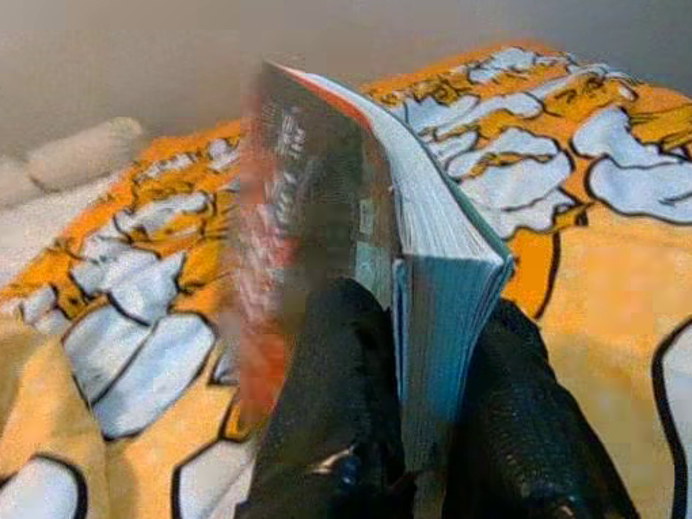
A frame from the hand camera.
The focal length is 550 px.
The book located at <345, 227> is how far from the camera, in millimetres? 136 millimetres
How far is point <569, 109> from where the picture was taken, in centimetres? 68.1 centimetres
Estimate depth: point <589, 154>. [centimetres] 54.2 centimetres
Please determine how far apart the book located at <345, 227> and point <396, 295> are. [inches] 2.8 inches
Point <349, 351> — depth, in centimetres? 6.7 centimetres
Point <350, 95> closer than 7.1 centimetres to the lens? no
